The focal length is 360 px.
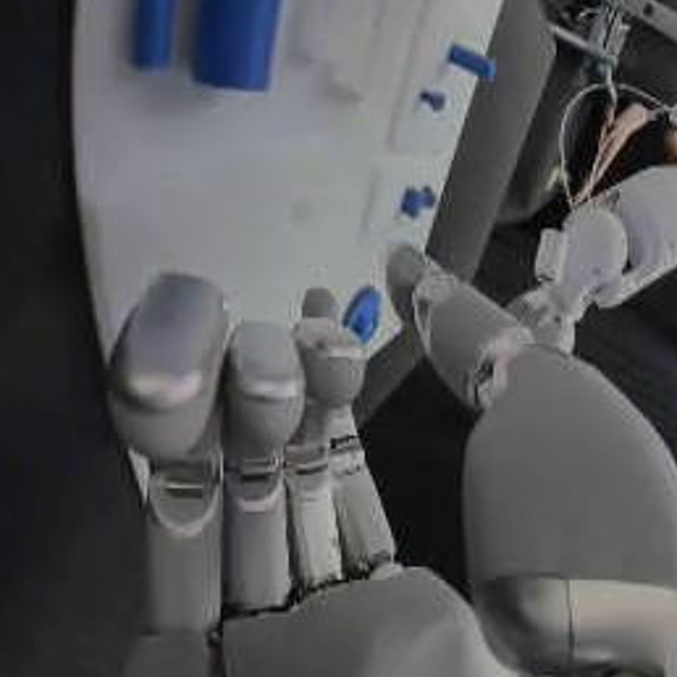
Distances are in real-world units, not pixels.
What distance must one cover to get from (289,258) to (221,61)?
140mm

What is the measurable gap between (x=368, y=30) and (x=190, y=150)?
12.9 cm

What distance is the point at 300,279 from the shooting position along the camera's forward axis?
0.902 feet

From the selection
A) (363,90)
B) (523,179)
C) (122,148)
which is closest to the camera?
(122,148)

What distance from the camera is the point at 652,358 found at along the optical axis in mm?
1514

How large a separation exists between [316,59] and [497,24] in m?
0.28

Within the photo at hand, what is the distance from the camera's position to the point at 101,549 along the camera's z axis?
204 millimetres

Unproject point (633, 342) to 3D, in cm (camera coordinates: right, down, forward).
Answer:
(168.4, -0.8, 157.6)

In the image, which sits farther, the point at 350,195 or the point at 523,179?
the point at 523,179

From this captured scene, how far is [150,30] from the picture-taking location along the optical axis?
0.10 m

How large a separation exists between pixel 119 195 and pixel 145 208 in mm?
15

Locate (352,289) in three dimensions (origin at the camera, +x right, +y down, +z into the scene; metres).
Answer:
(0.014, -0.038, 0.349)

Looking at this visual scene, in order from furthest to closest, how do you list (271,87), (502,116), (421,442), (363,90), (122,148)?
(421,442)
(502,116)
(363,90)
(271,87)
(122,148)

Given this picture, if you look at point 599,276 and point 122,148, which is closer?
point 122,148

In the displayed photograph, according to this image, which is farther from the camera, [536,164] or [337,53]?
[536,164]

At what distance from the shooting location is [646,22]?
698 mm

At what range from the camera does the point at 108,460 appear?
0.20 m

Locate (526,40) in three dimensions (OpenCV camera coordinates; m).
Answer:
(0.254, -0.356, 0.402)

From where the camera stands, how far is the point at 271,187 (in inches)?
8.23

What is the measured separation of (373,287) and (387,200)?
0.08 meters

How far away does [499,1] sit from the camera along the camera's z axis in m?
0.29

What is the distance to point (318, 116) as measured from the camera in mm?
208

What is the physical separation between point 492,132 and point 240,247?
0.44 m
